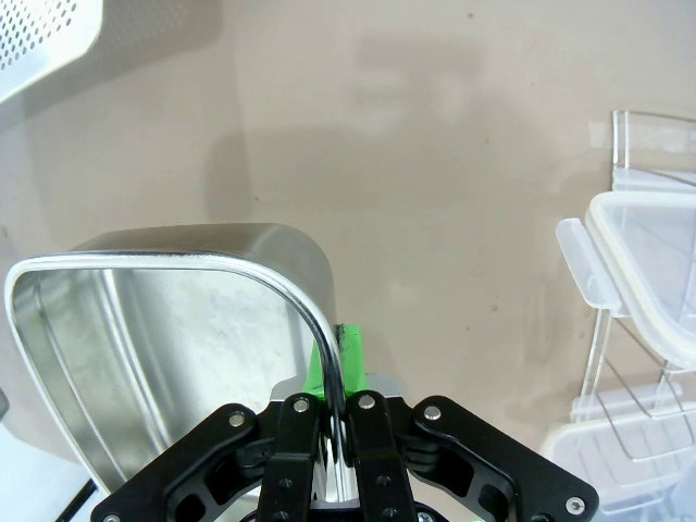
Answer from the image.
Which is the far one, the spot at x=593, y=408 or the spot at x=683, y=240? the spot at x=593, y=408
distance from camera to the spot at x=164, y=204? roughly 11.3 inches
Say which is more distant from the camera: the spot at x=122, y=169 or the spot at x=296, y=25. the spot at x=122, y=169
Length of the straight line joining the spot at x=683, y=240 and the spot at x=593, y=408? roughly 6.4 inches
Estimate depth: the spot at x=413, y=298. roughly 11.0 inches
What's the camera depth reading for the spot at x=377, y=181? roughly 10.2 inches
